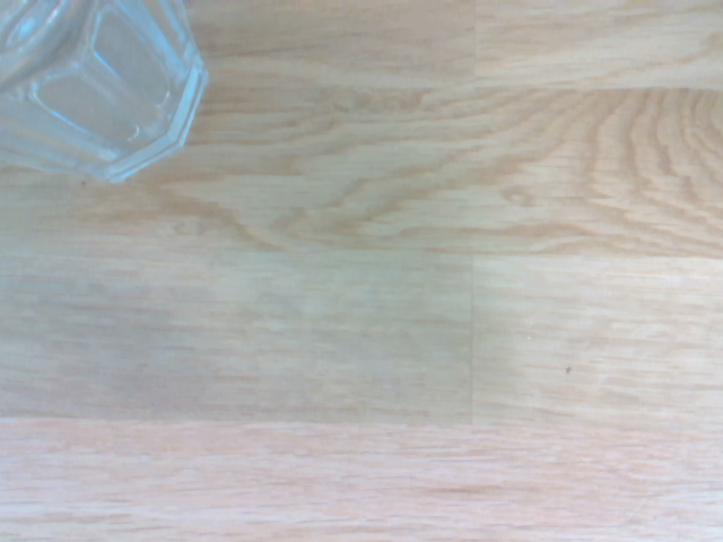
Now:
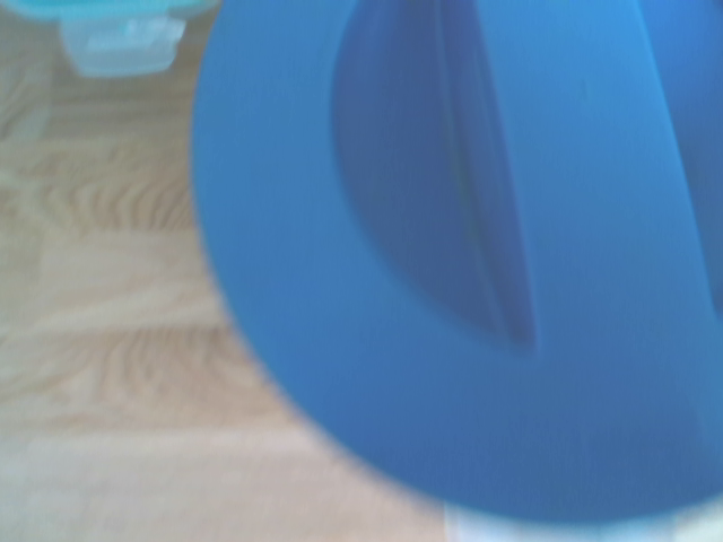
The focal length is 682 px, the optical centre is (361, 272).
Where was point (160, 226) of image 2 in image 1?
out of view
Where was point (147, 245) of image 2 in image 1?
out of view
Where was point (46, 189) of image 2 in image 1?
out of view
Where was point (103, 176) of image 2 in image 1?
out of view
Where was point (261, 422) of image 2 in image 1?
out of view
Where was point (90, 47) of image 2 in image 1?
out of view
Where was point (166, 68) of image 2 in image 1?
out of view
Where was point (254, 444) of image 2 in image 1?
out of view
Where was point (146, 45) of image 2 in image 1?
out of view
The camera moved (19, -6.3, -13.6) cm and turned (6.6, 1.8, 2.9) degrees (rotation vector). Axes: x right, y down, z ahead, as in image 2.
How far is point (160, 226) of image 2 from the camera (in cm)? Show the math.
In image 1: out of view, so can't triangulate
Depth by eye: about 36.4 cm
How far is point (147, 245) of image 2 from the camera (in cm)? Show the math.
In image 1: out of view, so can't triangulate
Depth by eye: about 36.2 cm
